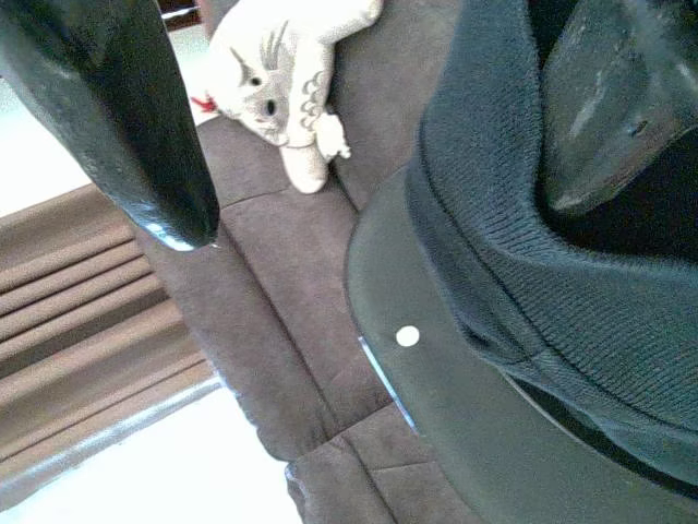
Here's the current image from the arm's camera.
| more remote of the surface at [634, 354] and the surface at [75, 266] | the surface at [75, 266] |
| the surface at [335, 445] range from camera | 80 centimetres |
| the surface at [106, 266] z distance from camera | 101 centimetres |
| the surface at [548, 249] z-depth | 9 centimetres |
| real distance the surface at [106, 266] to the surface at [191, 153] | 107 centimetres |
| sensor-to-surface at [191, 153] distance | 8 centimetres |
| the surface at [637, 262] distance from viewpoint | 9 centimetres |
